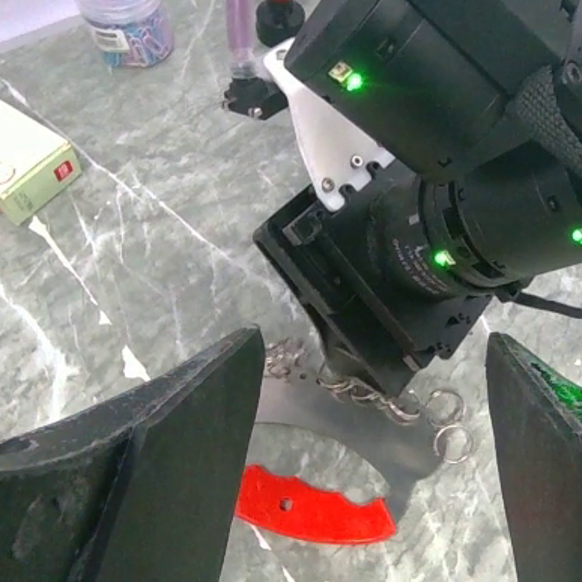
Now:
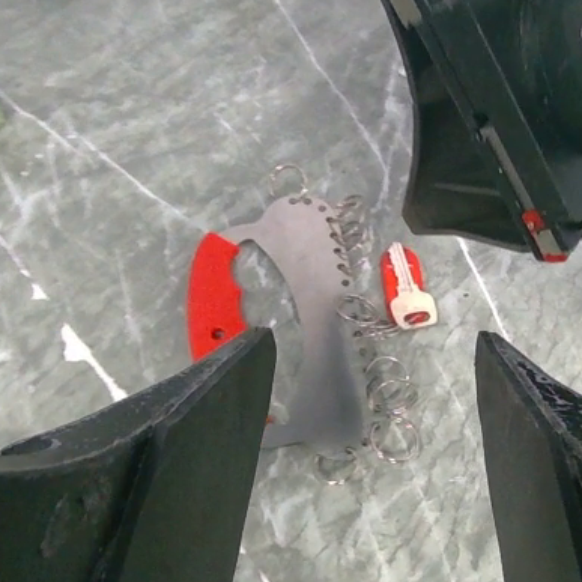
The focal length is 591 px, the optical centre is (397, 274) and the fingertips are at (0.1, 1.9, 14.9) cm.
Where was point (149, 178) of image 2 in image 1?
[200, 223]
